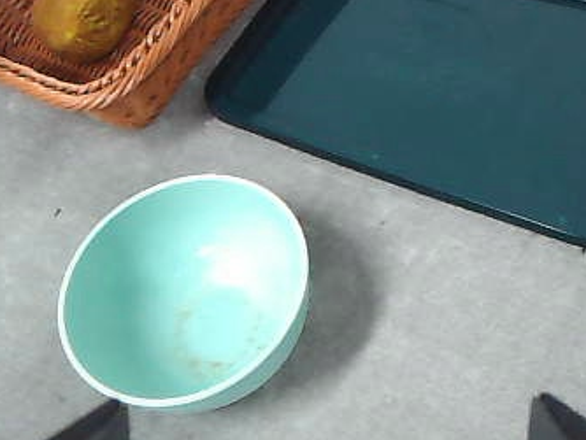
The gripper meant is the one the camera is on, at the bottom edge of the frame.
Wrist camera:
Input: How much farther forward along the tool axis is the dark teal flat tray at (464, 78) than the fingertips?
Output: 35.4 centimetres
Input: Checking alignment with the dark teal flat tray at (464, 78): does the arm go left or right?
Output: right
